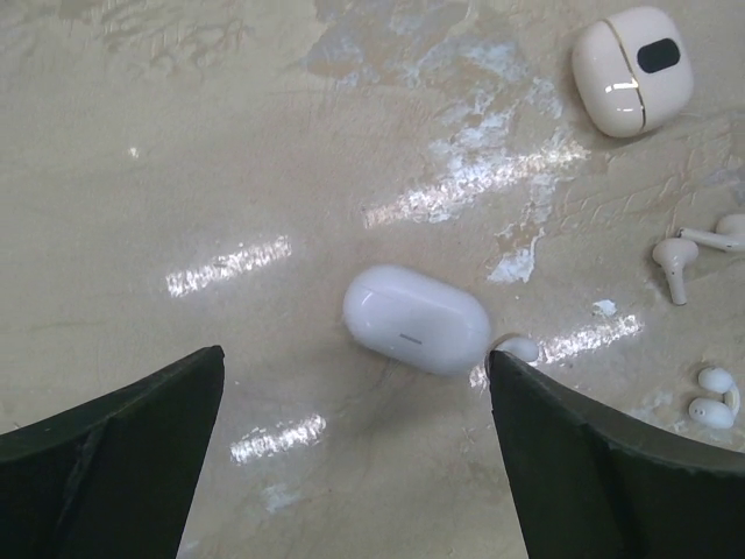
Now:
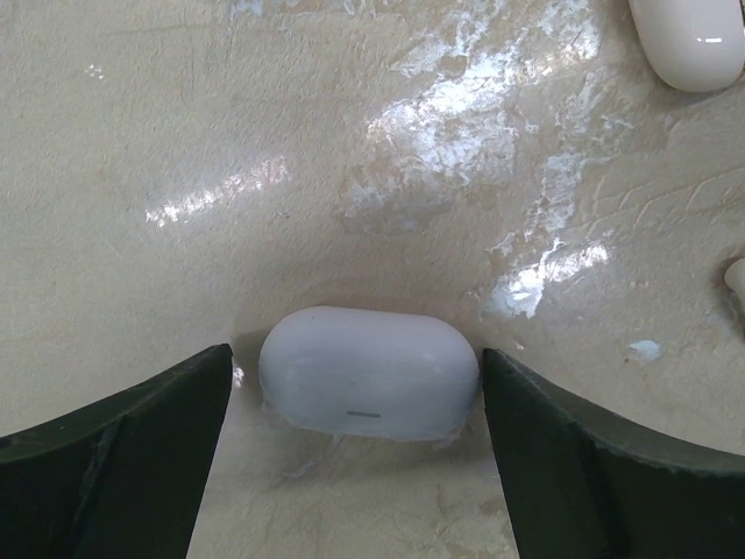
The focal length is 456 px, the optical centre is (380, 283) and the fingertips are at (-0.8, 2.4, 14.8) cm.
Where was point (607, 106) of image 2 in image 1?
[569, 146]
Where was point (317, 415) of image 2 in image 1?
[378, 334]
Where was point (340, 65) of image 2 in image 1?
[403, 117]
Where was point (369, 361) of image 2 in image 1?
[419, 296]
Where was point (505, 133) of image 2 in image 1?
[506, 161]
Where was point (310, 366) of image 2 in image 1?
[380, 297]
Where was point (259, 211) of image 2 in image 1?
[345, 204]
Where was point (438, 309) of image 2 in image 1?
[462, 275]
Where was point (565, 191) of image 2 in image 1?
[545, 198]
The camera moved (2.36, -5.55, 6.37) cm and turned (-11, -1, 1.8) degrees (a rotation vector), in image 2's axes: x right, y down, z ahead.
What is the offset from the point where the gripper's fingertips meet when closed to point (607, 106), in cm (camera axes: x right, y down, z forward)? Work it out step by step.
In image 1: (569, 146)
Lens distortion: small
With the camera's turn undone = (569, 146) rotated by (11, 1, -1.8) degrees = (588, 35)
Shift in y = 35 − 106 = -71 px
Pixels from centre = 35 − 283 = -248 px
Depth = (focal length × move down − pixels from centre × move ahead) / shift = (456 × (-5.55) − (-248) × 6.37) / (-71) = (-2530.8 − (-1579.76)) / (-71) = -951.04 / (-71) = 13.4 cm
Right of the camera ≈ 6.8 cm
Down from the camera ≈ -5.3 cm
From the fingertips = (right, down, depth) − fingertips = (6.8, -5.3, 13.4) − (-0.8, 2.4, 14.8) = (7.6, -7.7, -1.4) cm
If I closed now, would that point be between the fingertips? no
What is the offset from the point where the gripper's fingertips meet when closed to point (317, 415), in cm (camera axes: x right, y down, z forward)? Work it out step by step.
In image 1: (378, 334)
Lens distortion: small
With the camera's turn undone = (378, 334) rotated by (11, 1, -1.8) degrees = (386, 246)
Shift in y = 246 − 415 = -169 px
Pixels from centre = 246 − 283 = -37 px
Depth = (focal length × move down − pixels from centre × move ahead) / shift = (456 × (-5.55) − (-37) × 6.37) / (-169) = (-2530.8 − (-235.69)) / (-169) = -2295.11 / (-169) = 13.6 cm
Right of the camera = (x − centre x) × depth / focal length = (317 − 380) × 13.6 / 456 = -1.9 cm
Down from the camera = (y − centre y) × depth / focal length = (415 − 283) × 13.6 / 456 = 3.9 cm
From the fingertips = (right, down, depth) − fingertips = (-1.9, 3.9, 13.6) − (-0.8, 2.4, 14.8) = (-1.1, 1.5, -1.2) cm
If I closed now, would that point be between the fingertips? yes
